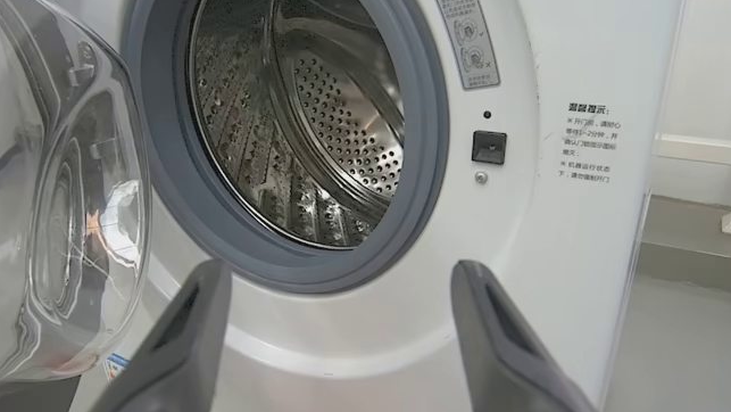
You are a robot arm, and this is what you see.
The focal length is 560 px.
For this photo, is the spot at 316,316 or the spot at 438,273 closer to the camera? the spot at 438,273
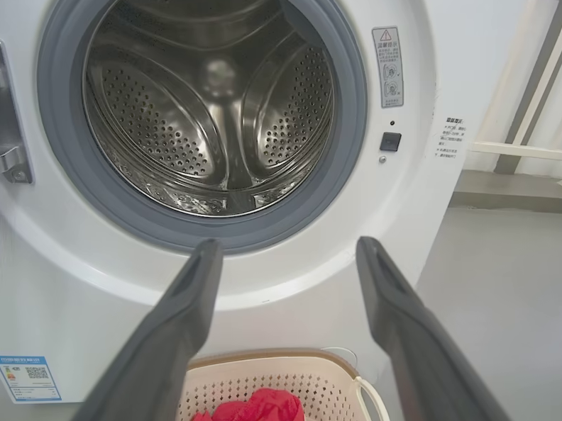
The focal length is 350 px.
For this photo, is the spot at 111,222 or the spot at 226,143 closer to the camera? the spot at 111,222
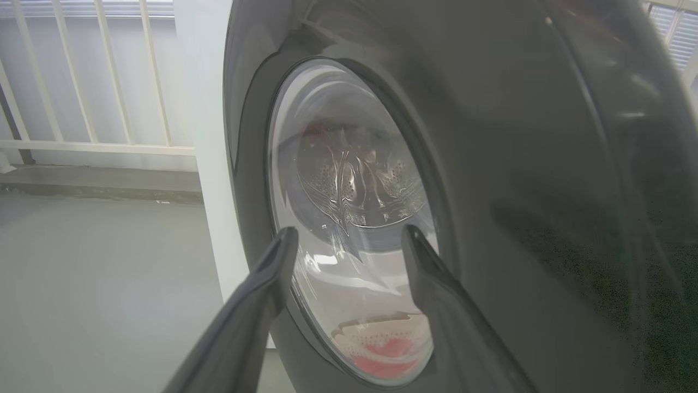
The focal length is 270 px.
For this photo, is the spot at 206,49 or the spot at 226,279 closer to the camera? the spot at 206,49
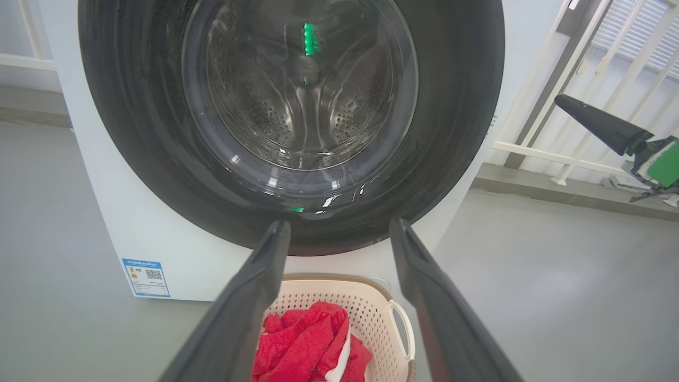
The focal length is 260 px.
For this photo, is the spot at 331,263 or the spot at 495,327 closer to the camera? the spot at 331,263
